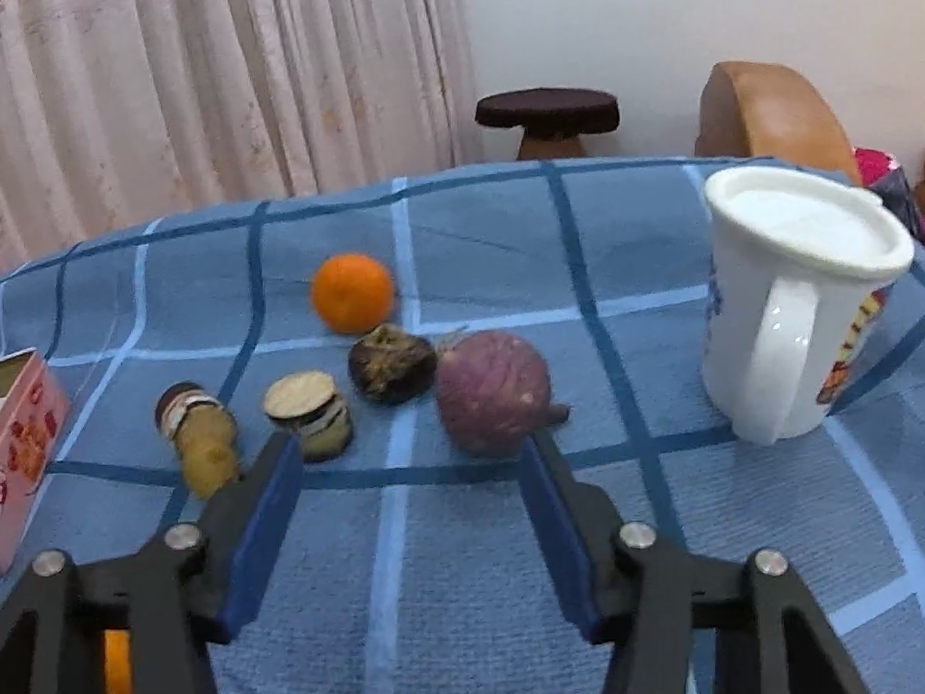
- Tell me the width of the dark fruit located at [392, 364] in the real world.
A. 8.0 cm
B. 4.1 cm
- B.
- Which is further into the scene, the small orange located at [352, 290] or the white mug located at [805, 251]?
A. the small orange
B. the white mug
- A.
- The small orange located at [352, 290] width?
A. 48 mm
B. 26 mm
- A.
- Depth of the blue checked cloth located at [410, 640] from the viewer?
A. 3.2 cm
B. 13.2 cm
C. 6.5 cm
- B.
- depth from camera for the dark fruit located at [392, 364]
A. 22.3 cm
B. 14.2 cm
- A.
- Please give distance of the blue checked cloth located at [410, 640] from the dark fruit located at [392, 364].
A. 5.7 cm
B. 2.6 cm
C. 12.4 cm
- C.
